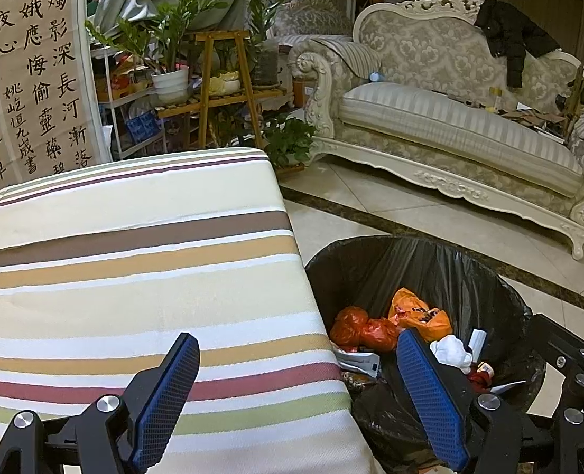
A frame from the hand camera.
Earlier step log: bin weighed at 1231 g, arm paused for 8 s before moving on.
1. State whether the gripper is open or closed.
The gripper is open, with its fingers spread apart.
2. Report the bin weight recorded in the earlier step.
The bin weight recorded was 1231 g.
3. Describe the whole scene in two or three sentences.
A striped cloth covers a surface on the left, and a bin lined with a black bag and holding some rubbish stands beside it on a tiled floor. Behind them are an ornate patterned sofa, several potted plants and a hanging sheet of Chinese calligraphy. The two fingers of a gripper reach in from the bottom of the view.
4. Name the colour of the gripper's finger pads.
Blue
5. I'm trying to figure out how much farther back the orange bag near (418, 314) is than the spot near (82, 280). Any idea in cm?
12.6
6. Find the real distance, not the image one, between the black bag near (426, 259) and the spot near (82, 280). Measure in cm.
37.8
